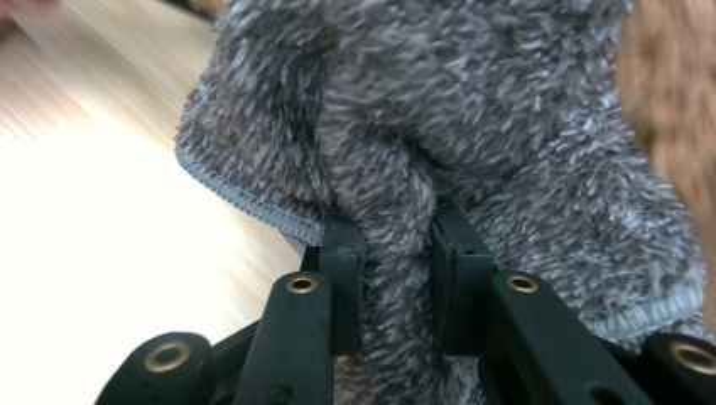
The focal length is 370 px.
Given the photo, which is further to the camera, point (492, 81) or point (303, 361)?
point (492, 81)

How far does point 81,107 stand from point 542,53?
0.193 m

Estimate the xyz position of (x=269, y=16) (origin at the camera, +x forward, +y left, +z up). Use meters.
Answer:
(0.076, 0.018, 0.039)

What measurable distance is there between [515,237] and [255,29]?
77 mm

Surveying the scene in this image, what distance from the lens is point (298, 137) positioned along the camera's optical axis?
0.087m

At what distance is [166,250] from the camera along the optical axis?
0.155 meters

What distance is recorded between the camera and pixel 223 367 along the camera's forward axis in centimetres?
6.5

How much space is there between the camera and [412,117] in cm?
7.9

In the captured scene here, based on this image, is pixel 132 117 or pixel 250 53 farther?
pixel 132 117

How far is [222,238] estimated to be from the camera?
16.1cm

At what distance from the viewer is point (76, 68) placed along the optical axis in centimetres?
17.7

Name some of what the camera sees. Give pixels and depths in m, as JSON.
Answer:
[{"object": "grey fuzzy garment", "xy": [397, 279], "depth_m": 0.086}]

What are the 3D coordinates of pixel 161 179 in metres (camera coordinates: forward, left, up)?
(0.165, 0.088, 0.011)

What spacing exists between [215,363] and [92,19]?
20.8 cm

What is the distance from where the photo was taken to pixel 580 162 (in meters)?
0.087

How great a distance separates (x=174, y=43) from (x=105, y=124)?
5.6 cm

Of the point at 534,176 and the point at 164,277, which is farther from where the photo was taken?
the point at 164,277

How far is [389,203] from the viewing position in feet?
0.281
